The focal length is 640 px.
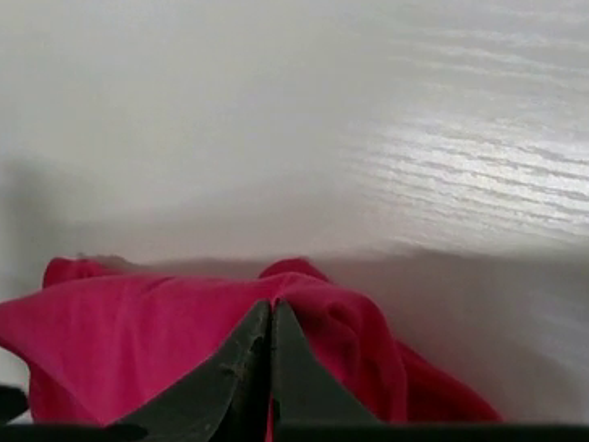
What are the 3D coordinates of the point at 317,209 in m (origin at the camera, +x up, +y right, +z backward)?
(0.003, 0.007, -0.194)

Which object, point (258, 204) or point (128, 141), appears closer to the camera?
point (258, 204)

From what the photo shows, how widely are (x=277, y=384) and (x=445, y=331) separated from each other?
87 millimetres

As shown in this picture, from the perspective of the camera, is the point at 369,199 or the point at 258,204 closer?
the point at 369,199

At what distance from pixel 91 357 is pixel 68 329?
0.018 m

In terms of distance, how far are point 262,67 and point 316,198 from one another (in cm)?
4.6

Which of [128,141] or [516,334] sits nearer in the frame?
[516,334]

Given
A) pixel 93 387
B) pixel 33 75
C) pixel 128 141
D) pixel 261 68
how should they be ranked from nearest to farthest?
pixel 261 68 < pixel 93 387 < pixel 128 141 < pixel 33 75

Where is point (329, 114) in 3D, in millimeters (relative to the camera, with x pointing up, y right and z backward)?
(31, 10, -186)

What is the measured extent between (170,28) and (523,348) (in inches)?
6.39

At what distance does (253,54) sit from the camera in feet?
0.672

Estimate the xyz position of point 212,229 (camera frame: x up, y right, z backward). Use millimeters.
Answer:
(-3, -29, -229)

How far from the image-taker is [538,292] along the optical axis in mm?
150

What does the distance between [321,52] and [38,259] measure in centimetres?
21.1

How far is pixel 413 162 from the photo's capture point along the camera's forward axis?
0.555ft

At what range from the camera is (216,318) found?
182 millimetres

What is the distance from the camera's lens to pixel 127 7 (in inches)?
9.76

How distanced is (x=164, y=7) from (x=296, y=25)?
0.066 metres

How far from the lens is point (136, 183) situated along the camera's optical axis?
0.845ft

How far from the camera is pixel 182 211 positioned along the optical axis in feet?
0.788

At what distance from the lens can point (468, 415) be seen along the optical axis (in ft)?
0.526

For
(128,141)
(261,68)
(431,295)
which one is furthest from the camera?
(128,141)

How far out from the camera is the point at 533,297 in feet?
0.497
